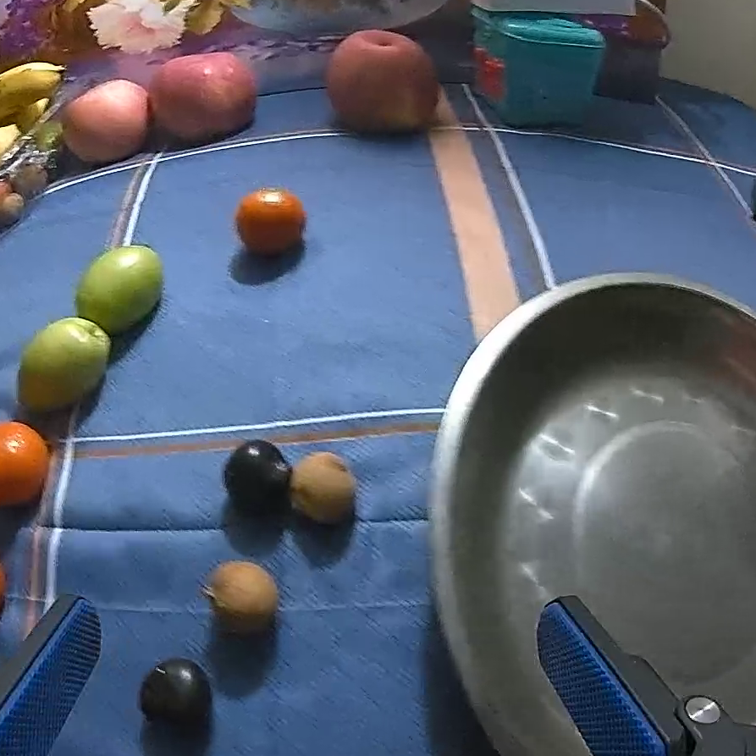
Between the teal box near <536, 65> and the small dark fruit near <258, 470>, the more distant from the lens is the teal box.
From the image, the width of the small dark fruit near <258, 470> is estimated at 24 mm.
